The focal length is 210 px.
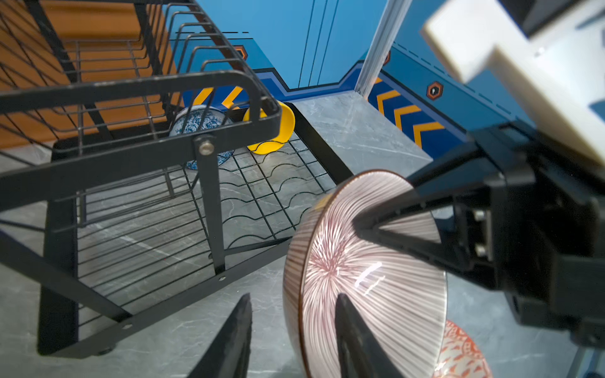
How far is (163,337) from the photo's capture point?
25.6 centimetres

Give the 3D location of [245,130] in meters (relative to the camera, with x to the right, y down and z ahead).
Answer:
(-0.030, -0.031, 0.129)

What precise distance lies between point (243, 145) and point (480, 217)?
0.135 m

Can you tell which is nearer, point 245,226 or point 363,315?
point 363,315

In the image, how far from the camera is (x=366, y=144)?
56.1cm

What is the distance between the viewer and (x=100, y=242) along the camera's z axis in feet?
0.994

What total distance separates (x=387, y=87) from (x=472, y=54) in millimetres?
710

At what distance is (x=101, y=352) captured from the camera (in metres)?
0.236

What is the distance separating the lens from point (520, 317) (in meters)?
0.101

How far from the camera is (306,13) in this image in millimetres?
500

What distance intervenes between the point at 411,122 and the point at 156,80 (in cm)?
72.8

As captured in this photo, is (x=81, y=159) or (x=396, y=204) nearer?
(x=81, y=159)

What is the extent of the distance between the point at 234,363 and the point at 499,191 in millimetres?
127

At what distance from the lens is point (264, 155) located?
46.0 centimetres

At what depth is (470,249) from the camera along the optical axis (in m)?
0.118

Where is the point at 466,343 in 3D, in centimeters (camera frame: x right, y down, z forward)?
(20.6, 17.8, 25.4)

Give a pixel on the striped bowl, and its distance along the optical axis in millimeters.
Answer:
[377,294], 157 millimeters

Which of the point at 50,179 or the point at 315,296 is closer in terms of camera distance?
the point at 50,179
